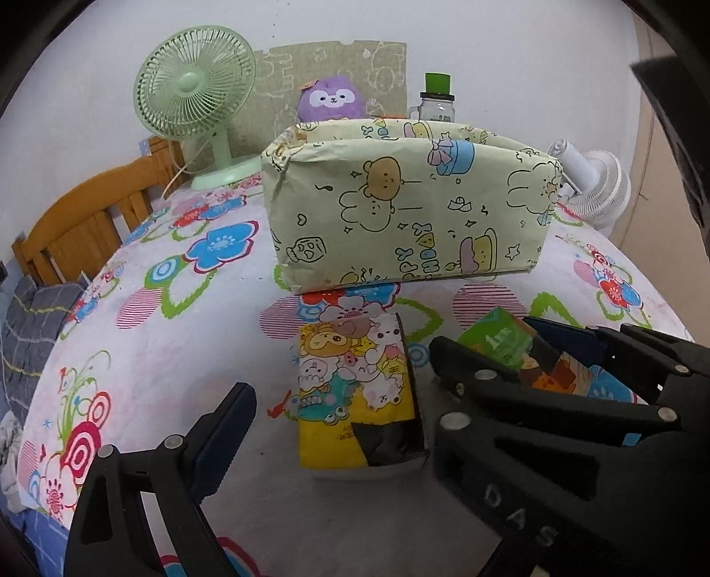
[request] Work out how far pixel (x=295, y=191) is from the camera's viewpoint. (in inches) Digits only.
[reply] 4.9
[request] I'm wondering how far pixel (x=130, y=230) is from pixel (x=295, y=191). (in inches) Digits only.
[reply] 29.9
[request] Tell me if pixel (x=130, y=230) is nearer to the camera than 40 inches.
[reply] yep
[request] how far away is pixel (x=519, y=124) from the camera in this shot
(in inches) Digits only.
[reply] 21.6
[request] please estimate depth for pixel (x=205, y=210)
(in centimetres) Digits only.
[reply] 33.3
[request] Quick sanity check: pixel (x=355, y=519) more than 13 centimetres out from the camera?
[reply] nope
